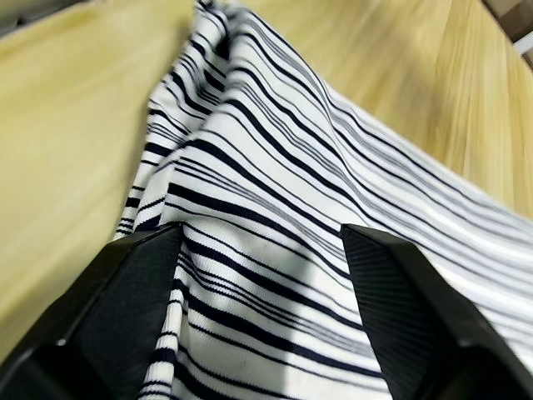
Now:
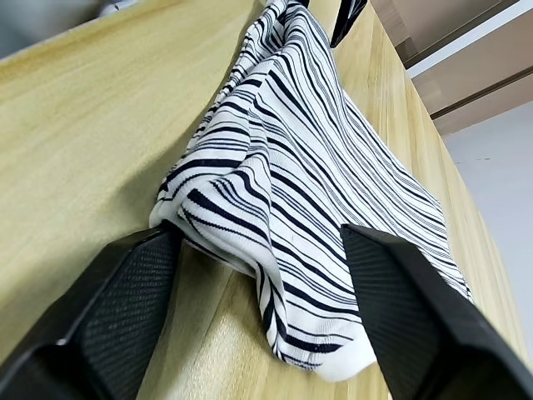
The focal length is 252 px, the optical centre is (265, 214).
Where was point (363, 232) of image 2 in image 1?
on the gripper
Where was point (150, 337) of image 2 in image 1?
on the gripper
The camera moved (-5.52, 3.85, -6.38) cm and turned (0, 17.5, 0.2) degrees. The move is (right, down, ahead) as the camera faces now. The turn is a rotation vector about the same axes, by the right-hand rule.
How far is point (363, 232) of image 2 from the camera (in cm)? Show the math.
Same point in image 1: it moves with the camera, so can't triangulate
Depth by eye ≈ 8.4 cm
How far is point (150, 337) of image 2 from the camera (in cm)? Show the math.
Same point in image 1: it moves with the camera, so can't triangulate
Depth by eye ≈ 7.6 cm
